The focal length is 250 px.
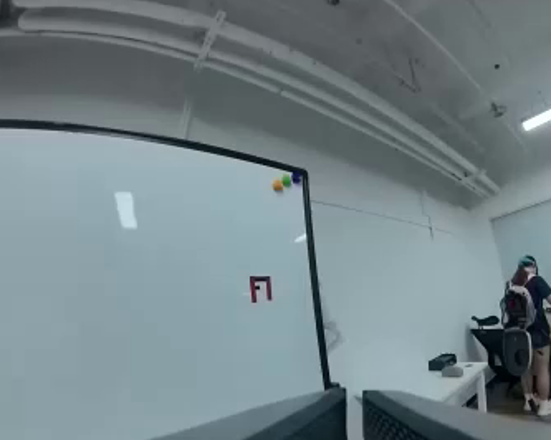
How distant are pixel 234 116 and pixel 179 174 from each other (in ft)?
5.062

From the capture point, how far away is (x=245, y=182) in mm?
620

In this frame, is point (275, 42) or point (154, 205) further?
point (275, 42)

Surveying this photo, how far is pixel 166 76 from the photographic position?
1.798 m

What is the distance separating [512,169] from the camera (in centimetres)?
268.5

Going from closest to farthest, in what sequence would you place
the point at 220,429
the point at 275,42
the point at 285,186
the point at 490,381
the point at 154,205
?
1. the point at 220,429
2. the point at 154,205
3. the point at 285,186
4. the point at 275,42
5. the point at 490,381

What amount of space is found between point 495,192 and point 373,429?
14.131 ft

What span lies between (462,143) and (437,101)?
809mm

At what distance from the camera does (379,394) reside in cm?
8.2

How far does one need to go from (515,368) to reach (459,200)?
2.510 meters

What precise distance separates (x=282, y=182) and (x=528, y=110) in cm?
362.0

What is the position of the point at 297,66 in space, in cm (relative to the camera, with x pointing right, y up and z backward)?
(9.2, 96.4, -151.3)

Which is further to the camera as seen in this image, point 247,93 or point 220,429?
point 247,93

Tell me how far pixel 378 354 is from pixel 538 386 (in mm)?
1753

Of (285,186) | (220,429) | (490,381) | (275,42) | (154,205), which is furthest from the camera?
(490,381)

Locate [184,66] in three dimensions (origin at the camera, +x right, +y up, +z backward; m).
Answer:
(-0.743, 1.189, -1.902)

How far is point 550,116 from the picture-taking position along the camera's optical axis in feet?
5.038

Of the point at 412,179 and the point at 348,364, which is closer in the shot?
the point at 348,364

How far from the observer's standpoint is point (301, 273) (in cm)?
59.2

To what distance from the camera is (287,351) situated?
0.500 m

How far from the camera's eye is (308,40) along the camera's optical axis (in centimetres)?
210.6

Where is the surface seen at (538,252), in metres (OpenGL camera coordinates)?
(3.428, -0.267, -2.134)

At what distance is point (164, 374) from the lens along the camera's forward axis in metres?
0.393
